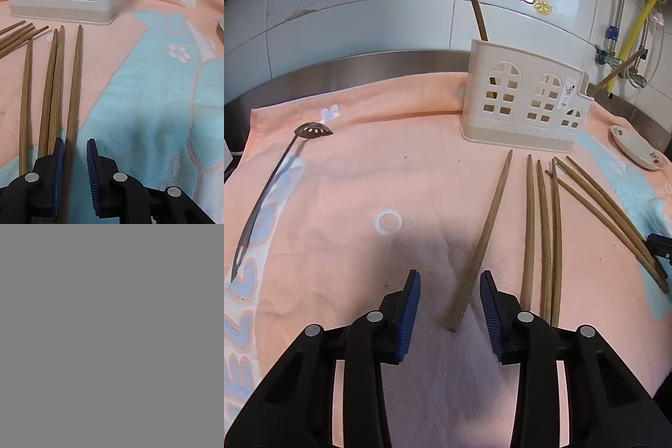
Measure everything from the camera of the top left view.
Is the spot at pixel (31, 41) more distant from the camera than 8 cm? Yep
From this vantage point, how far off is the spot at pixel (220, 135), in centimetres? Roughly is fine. 15 cm
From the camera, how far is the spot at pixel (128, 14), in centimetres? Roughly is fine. 28 cm
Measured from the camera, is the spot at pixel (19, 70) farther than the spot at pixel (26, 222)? Yep
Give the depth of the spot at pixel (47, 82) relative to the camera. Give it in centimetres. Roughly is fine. 17 cm
